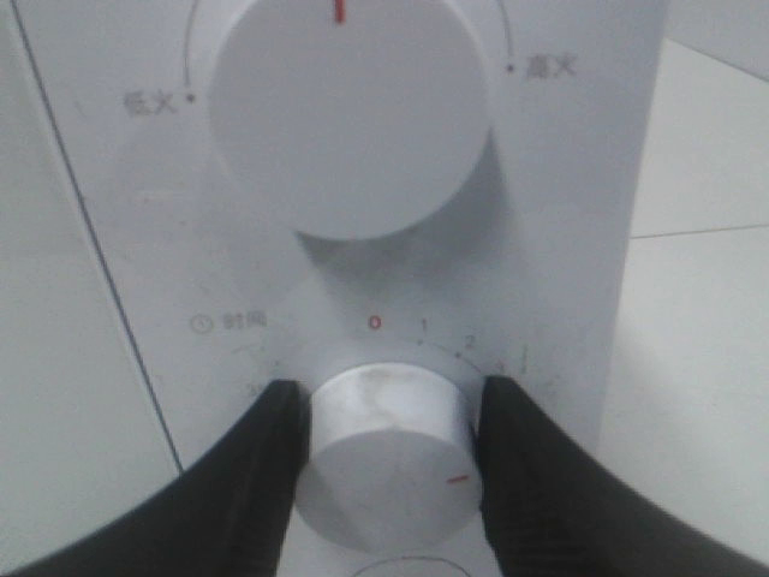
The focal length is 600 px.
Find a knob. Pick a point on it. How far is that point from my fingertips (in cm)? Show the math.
Where the fingertips would meet: at (386, 420), depth ≈ 12.0 cm
Knob: at (349, 111), depth ≈ 7.9 cm
Ahead = object depth − fingertip depth = 7.9 − 12.0 = -4.1 cm
Right of the fingertips ≈ -0.5 cm
Down from the fingertips ≈ -5.2 cm
Total distance = √(ahead² + right² + down²) = √((-4.1)² + (-0.5)² + (-5.2)²) = 6.6 cm
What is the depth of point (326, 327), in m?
0.114
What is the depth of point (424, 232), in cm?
10.5
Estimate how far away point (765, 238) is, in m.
0.413
